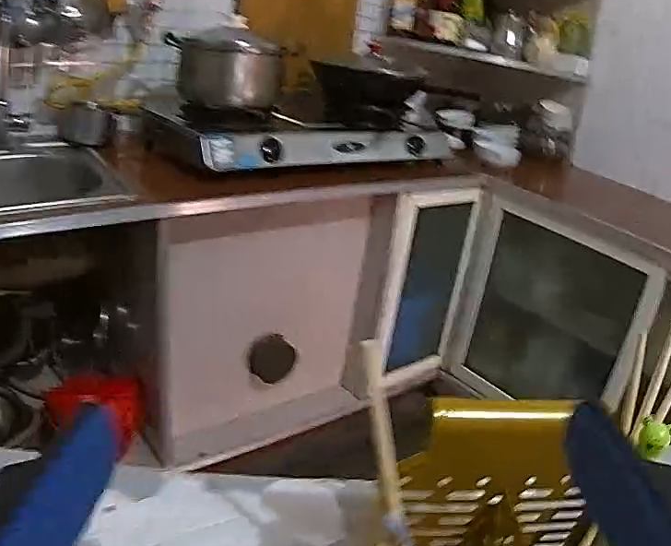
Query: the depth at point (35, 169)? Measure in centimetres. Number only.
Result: 102.8
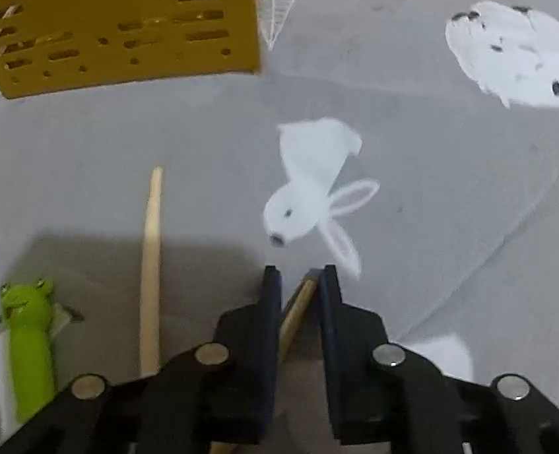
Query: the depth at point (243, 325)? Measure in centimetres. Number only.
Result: 9.7
